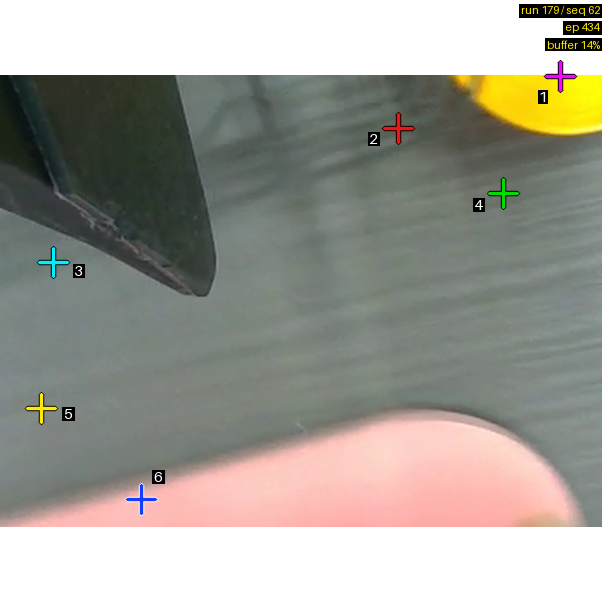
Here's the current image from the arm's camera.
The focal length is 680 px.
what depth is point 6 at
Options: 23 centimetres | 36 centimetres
36 centimetres
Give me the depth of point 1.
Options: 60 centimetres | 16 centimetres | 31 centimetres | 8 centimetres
31 centimetres
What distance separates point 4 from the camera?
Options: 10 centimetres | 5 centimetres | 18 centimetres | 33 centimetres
33 centimetres
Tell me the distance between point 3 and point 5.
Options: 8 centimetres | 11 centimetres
8 centimetres
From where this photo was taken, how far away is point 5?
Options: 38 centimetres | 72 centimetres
38 centimetres
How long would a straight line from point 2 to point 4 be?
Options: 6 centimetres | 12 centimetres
6 centimetres
